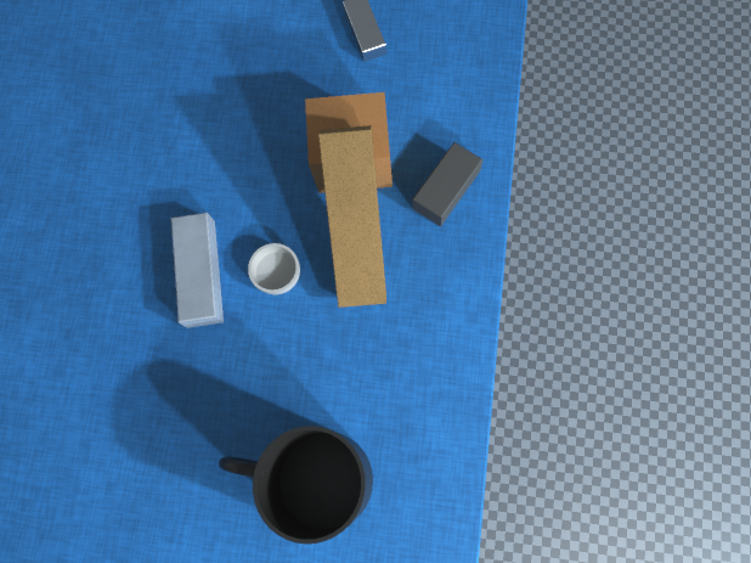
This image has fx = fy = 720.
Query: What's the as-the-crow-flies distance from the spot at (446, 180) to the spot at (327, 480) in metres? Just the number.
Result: 0.28
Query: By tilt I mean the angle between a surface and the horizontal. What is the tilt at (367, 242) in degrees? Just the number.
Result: 34
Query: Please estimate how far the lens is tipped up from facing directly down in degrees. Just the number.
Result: 14
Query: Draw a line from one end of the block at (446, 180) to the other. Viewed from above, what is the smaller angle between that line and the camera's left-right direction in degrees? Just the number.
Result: 55
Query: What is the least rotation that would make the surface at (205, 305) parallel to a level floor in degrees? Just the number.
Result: 0
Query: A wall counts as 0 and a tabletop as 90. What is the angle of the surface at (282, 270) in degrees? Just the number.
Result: 90
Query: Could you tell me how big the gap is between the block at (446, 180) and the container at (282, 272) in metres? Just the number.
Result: 0.11
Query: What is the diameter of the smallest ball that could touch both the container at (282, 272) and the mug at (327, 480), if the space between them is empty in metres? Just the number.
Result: 0.12
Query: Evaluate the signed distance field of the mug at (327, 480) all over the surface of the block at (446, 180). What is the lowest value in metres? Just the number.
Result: 0.20
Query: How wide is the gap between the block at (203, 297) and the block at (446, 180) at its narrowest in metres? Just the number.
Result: 0.18
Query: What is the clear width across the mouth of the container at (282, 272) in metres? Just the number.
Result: 0.04
